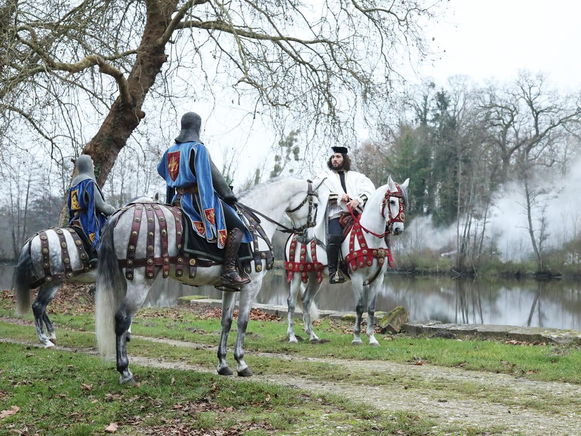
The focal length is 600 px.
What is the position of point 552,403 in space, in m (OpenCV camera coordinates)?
(2.46, 1.74, 5.64)

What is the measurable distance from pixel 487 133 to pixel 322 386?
41742 millimetres

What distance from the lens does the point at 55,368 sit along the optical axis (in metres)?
6.69

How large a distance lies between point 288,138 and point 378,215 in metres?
5.83

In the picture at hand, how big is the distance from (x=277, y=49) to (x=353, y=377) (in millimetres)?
9981

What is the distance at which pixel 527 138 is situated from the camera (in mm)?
44511

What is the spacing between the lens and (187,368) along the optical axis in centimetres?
752

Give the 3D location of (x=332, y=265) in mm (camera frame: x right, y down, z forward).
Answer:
(713, 804, 10146)

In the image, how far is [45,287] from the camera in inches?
360

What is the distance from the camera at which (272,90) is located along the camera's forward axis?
567 inches

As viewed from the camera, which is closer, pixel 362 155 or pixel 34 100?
pixel 34 100

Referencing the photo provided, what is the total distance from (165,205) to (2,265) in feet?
169

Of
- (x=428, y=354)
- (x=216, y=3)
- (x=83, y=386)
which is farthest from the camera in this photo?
(x=216, y=3)

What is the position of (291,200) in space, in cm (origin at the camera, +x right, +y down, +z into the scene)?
(1, -22, 765)

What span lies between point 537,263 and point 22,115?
3368cm

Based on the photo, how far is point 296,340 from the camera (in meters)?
10.2

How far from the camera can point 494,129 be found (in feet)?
147

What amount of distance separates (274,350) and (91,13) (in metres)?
8.06

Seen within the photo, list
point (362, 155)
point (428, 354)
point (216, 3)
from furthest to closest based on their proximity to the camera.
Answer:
point (362, 155), point (216, 3), point (428, 354)

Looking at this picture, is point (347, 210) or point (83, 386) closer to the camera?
point (83, 386)

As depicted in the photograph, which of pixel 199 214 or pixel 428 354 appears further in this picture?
pixel 428 354

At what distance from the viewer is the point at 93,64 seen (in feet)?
43.2

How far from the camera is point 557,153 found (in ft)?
146
